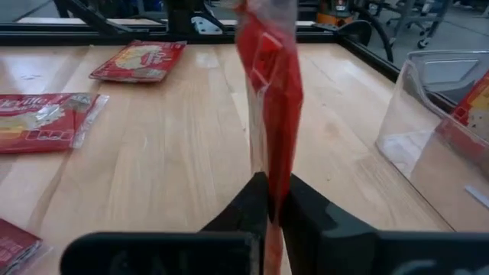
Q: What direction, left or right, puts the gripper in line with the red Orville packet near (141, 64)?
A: left
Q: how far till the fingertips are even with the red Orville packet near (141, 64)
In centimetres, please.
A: ~30.7 centimetres
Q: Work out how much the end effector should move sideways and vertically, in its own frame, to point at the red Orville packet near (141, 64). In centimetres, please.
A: left: 17.4 centimetres, then up: 2.9 centimetres
